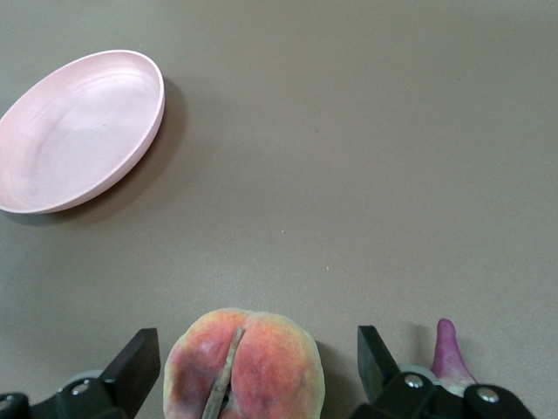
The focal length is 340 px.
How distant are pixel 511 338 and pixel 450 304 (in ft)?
0.111

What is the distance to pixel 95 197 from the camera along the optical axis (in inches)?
12.16

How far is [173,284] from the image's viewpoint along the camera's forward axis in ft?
0.815

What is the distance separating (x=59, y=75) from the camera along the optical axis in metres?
0.364

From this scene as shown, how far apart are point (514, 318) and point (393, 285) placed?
6.7 centimetres

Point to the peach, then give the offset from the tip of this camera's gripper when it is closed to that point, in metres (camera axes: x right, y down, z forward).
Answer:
(245, 367), offset (-0.005, 0.010, -0.013)

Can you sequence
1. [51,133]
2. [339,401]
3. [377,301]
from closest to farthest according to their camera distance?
[339,401] → [377,301] → [51,133]

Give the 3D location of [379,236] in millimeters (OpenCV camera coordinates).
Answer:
(67, 17, 229)

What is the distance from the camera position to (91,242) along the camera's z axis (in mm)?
285

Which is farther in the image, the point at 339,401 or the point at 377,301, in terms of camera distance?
the point at 377,301

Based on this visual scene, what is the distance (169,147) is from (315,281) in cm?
19.1

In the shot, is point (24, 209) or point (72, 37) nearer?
point (24, 209)

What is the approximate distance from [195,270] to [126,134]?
0.167 meters

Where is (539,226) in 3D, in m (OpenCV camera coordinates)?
(0.161, 0.010, 0.208)

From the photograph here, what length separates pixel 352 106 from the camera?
289 millimetres

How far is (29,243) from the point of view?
302mm

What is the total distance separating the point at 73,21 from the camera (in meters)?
0.491

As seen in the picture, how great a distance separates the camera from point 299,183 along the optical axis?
264mm
